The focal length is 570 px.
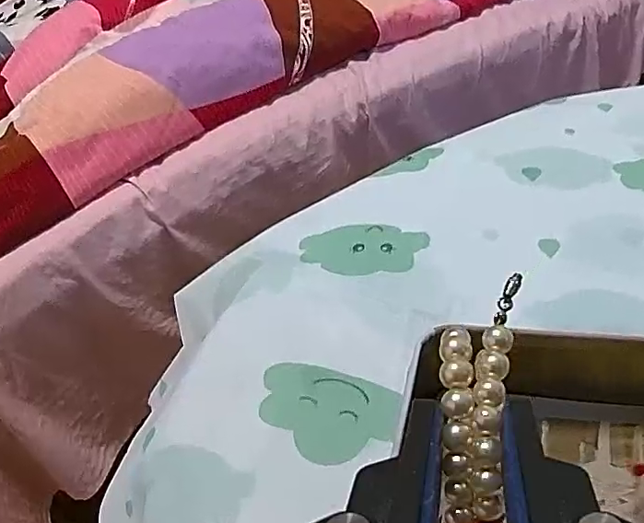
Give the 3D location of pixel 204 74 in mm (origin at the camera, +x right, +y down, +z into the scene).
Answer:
(-174, -255, 751)

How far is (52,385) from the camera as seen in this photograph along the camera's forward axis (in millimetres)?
674

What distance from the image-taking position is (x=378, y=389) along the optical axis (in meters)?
0.224

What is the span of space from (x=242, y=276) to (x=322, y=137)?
531mm

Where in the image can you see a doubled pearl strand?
(474, 466)

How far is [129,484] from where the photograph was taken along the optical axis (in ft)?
0.775

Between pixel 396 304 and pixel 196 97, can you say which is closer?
pixel 396 304

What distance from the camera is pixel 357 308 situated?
10.13 inches

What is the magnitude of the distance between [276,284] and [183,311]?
0.086m

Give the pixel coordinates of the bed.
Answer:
(240,70)

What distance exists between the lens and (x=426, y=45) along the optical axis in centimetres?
90.3

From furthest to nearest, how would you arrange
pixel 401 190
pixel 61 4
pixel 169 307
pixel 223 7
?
pixel 61 4 > pixel 223 7 > pixel 169 307 > pixel 401 190

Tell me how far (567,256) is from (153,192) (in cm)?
56.1

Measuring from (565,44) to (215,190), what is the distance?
0.757 meters

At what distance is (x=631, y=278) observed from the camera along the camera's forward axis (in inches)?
9.56

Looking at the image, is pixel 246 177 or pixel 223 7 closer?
pixel 246 177

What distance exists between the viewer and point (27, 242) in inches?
25.52

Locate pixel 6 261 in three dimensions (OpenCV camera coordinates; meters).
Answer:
(-0.400, -0.002, 0.631)

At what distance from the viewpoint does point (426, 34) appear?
92.9 cm
